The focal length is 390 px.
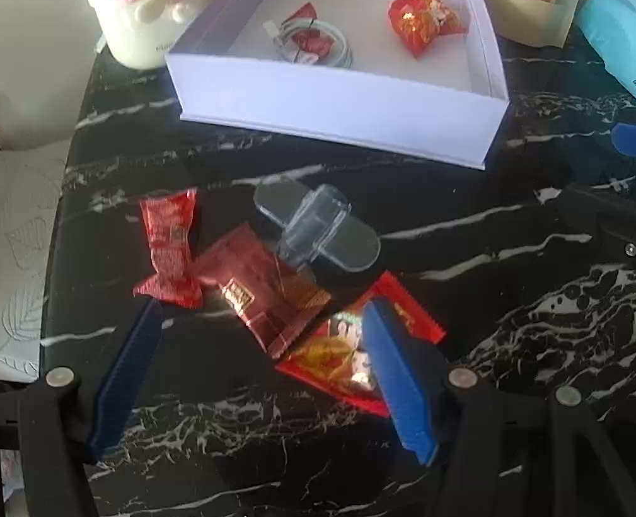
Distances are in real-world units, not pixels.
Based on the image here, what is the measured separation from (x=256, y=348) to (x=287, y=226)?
0.209ft

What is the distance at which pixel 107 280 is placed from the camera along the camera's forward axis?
201 millimetres

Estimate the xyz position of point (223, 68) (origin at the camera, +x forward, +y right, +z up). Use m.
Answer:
(0.207, -0.055, 0.113)

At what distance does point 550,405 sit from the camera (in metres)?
0.068

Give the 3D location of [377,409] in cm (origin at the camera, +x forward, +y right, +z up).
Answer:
(15.0, 2.5, -6.2)

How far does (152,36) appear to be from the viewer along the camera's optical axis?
0.790 ft

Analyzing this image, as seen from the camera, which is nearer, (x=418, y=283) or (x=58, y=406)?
(x=58, y=406)

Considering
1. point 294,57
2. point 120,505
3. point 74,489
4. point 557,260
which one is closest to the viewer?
point 74,489

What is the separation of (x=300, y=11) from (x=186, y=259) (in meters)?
0.234

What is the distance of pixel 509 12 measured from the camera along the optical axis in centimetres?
28.0

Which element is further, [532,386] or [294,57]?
[294,57]

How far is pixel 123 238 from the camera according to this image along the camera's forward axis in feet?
0.699

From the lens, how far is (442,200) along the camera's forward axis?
0.736 ft

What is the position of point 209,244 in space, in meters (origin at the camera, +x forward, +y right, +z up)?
(0.212, -0.061, 0.007)

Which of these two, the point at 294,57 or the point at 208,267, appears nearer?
the point at 208,267

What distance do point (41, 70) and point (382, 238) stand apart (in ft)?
2.328

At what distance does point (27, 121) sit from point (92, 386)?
83.5 cm

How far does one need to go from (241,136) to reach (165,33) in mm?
109

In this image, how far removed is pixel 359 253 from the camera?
18.9 cm

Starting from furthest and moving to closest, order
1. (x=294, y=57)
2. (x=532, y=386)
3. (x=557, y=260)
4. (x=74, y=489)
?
1. (x=294, y=57)
2. (x=557, y=260)
3. (x=532, y=386)
4. (x=74, y=489)

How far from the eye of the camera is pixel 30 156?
58.4 cm

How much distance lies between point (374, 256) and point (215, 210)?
98 mm

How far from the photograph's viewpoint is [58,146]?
0.595 meters
